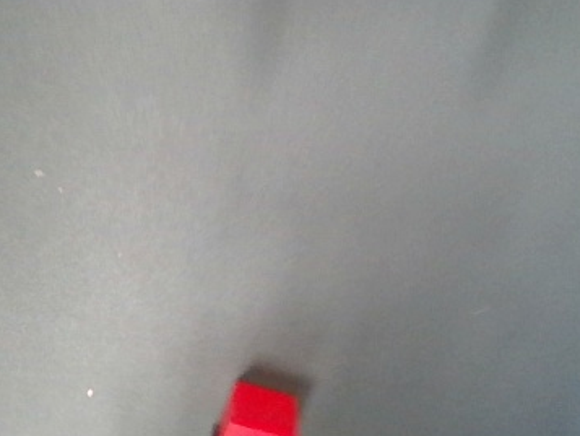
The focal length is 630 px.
Prompt: please estimate depth for the red cube seen at (257, 431)
Answer in centimetres.
Response: 30.0

Prompt: Tell me the distance from the camera to the surface at (109, 248). Answer in centimetres.
Response: 30.3

Prompt: Give the depth of the surface at (307, 189) relative to the camera. Answer in centimetres.
Response: 29.7

Prompt: what is distance of the surface at (353, 80) to the camera
Answer in centimetres.
Response: 27.9

Prompt: Range to the surface at (502, 259)? Answer in centimetres.
Response: 31.3

Prompt: Depth reading at the surface at (148, 243)? Answer in centimetres.
Response: 30.4

Prompt: i need the depth for the surface at (579, 75)
Answer in centimetres.
Response: 28.2

